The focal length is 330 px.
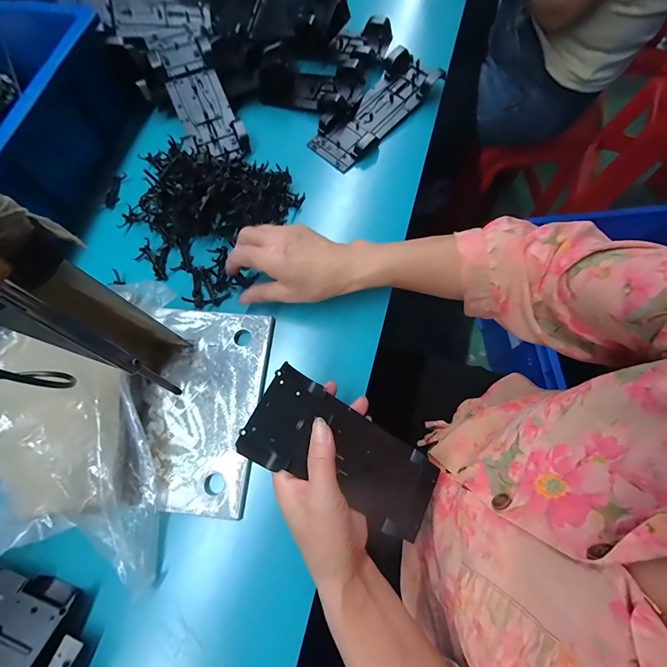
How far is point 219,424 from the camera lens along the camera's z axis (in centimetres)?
32.3

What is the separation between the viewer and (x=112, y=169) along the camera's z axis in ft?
1.44

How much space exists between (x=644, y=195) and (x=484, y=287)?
1.49 m

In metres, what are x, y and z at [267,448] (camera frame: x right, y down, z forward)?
(-0.050, 0.087, 0.250)

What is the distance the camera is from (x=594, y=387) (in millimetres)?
253

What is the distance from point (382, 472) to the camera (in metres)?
0.31

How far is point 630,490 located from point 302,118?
1.701 feet

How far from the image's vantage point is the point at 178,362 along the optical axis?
346 mm

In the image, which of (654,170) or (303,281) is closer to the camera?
(303,281)

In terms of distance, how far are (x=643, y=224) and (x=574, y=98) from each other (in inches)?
15.52

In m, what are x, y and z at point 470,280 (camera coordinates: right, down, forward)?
(0.131, -0.051, 0.316)

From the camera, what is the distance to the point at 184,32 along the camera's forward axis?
44.1 centimetres

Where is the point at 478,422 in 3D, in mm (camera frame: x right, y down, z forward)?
(164, 100, 374)

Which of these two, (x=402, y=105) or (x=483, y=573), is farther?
(x=402, y=105)

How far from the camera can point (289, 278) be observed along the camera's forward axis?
314 mm

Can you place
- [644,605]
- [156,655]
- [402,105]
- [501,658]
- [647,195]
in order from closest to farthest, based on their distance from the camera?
[644,605], [501,658], [156,655], [402,105], [647,195]

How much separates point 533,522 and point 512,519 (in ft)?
0.05

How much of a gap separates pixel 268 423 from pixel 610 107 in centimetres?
163.5

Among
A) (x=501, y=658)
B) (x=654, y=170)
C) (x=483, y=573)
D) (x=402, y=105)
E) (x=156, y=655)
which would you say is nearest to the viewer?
(x=501, y=658)

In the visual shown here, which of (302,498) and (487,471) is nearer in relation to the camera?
(302,498)

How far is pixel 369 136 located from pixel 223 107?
199 mm

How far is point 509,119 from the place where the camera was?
71.4cm

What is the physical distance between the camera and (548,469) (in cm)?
24.3
